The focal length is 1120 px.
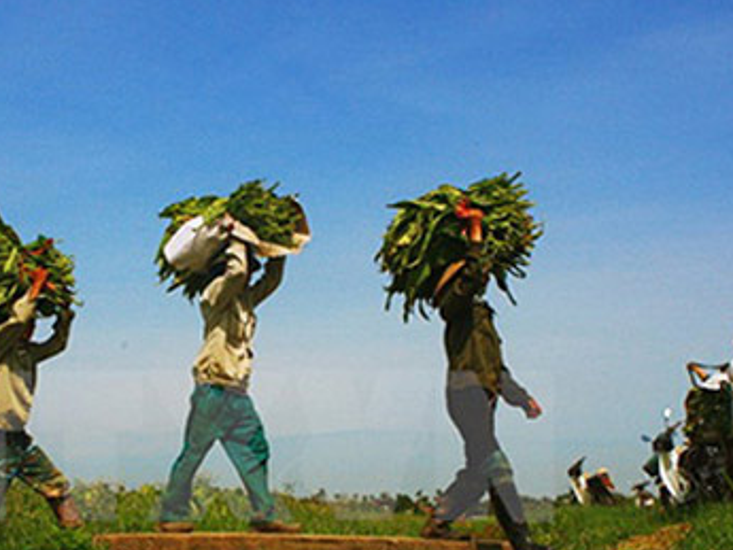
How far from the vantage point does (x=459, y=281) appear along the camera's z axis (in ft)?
26.2

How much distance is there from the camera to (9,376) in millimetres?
8305

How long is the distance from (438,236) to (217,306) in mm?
1706

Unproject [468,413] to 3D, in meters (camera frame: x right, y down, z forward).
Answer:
(0.69, 0.96, 7.90)

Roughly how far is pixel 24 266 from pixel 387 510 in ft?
11.8

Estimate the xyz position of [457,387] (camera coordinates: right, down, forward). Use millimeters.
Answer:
(625, 786, 7946)

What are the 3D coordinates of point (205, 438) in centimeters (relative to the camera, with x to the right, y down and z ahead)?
(-118, 120, 811)

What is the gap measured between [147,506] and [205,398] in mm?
3805

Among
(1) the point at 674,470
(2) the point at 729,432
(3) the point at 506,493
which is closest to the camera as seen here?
(3) the point at 506,493

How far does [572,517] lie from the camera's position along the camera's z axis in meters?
12.6

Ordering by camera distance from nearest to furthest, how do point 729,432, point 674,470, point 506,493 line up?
1. point 506,493
2. point 729,432
3. point 674,470

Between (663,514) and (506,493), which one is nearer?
(506,493)

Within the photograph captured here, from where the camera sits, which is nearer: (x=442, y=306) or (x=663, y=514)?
(x=442, y=306)

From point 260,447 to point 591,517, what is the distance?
20.5 ft

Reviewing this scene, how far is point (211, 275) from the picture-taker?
851 centimetres

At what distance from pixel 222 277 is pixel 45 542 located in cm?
228

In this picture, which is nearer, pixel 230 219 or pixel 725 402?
pixel 230 219

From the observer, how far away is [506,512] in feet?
25.2

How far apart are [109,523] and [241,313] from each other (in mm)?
2206

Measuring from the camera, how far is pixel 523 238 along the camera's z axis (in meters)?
8.20

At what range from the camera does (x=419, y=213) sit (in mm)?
8280

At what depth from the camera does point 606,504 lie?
18365mm

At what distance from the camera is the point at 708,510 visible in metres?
11.9
